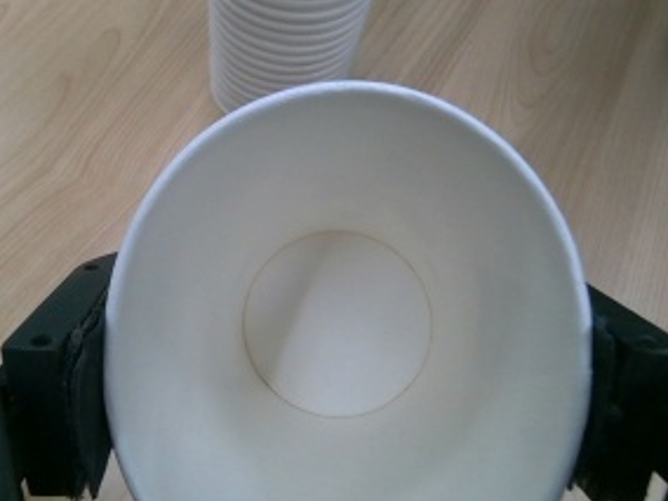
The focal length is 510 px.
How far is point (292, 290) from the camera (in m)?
0.127
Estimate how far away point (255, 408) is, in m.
0.114
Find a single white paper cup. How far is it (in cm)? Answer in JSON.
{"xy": [339, 337], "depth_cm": 12.5}
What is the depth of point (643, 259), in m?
0.248
